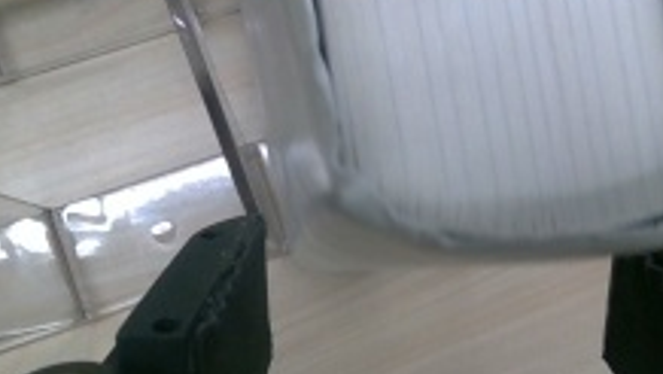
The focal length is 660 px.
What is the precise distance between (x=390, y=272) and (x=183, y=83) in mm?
113

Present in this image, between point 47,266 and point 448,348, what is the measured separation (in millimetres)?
162

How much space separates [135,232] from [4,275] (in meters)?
0.051

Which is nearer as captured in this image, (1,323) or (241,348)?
(241,348)

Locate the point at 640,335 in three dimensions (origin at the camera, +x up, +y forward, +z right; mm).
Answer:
(-21, 90, 44)

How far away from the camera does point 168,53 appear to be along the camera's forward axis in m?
0.271

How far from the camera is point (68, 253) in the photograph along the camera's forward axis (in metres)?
0.261

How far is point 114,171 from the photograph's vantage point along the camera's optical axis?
0.869ft

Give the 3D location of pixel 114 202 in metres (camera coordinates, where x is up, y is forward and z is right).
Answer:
(-0.006, 0.264, -0.084)

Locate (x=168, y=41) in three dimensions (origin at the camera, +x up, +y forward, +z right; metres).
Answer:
(0.058, 0.271, -0.064)

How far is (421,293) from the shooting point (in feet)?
0.883

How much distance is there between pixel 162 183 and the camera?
0.266 m

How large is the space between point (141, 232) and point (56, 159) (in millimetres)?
43

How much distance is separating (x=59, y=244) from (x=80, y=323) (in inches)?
1.25

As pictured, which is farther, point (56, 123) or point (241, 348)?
point (56, 123)

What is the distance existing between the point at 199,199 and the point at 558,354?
162 mm

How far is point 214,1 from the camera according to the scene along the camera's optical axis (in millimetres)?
275

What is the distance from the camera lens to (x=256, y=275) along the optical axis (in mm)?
96

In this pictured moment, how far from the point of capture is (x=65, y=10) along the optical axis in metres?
0.270

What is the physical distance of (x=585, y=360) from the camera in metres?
0.270
